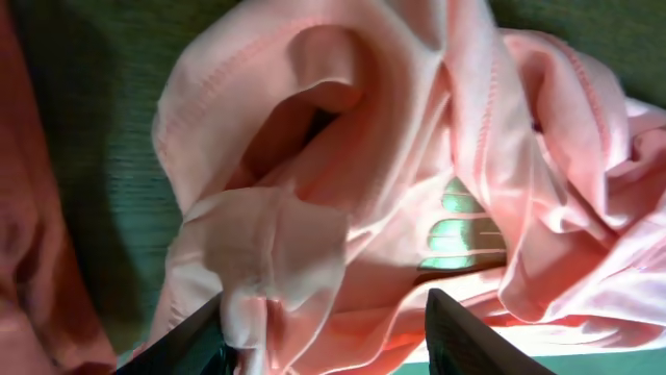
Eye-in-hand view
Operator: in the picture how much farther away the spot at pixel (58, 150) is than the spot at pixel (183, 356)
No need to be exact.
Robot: 41 mm
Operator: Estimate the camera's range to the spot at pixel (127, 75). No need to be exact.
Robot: 99 mm
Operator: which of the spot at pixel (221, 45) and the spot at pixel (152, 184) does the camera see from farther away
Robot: The spot at pixel (152, 184)
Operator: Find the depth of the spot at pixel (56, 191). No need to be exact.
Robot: 106 mm
